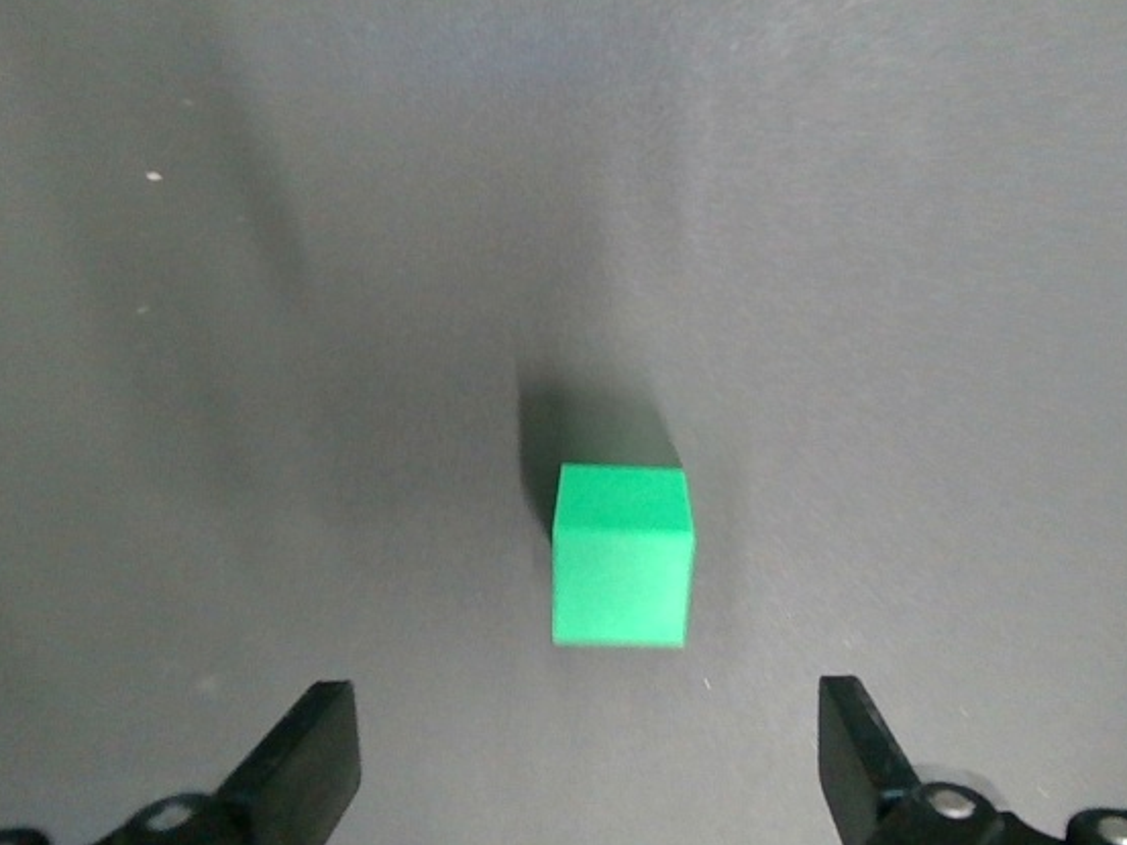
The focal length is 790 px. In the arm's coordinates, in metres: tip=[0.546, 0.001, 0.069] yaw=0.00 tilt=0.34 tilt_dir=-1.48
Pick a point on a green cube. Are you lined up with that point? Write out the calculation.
Green cube: at (620, 552)
Where the gripper would land: (593, 615)
Offset right in the image ≈ 0.008 m
Offset up in the image ≈ 0.018 m
Image right, in the arm's axes = (cos(yaw), sin(yaw)) = (cos(0.00), sin(0.00)) = (1.000, 0.000)
Image up, in the arm's axes = (-sin(yaw), cos(yaw)) = (0.000, 1.000)
Move = offset right × image right + offset up × image up = 0.008 × (1.000, 0.000) + 0.018 × (0.000, 1.000) = (0.008, 0.018) m
New position = tip + move = (0.546, 0.001) + (0.008, 0.018) = (0.554, 0.019) m
Length of the move = √(0.008² + 0.018²) = 0.01970 m
Lined up (within 0.02 m)? 0.01970 < 0.02, so yes
